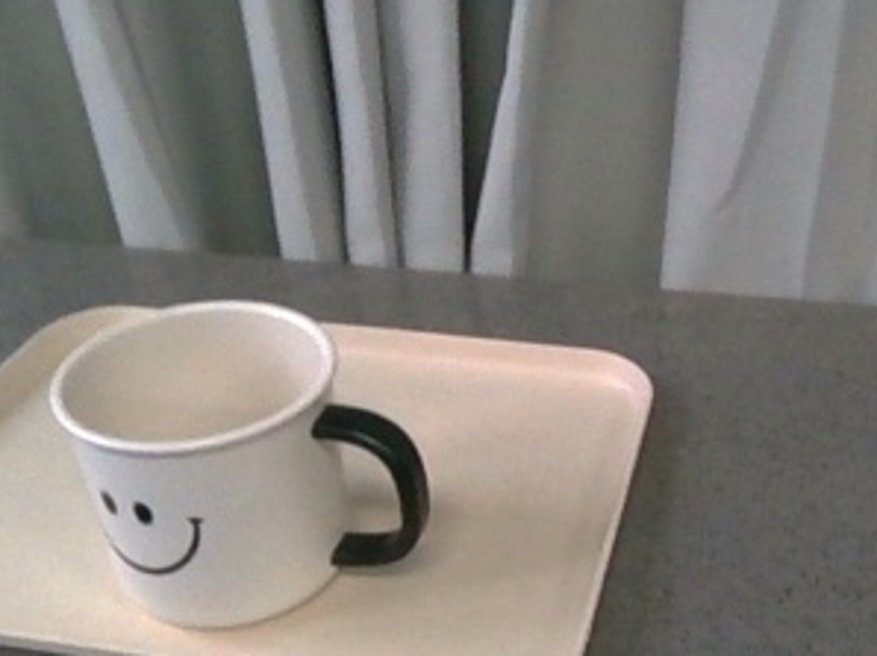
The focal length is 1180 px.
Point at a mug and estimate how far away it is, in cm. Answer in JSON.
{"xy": [260, 530], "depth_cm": 39.1}
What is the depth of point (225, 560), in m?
0.393
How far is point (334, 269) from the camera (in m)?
0.662
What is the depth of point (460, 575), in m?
0.444
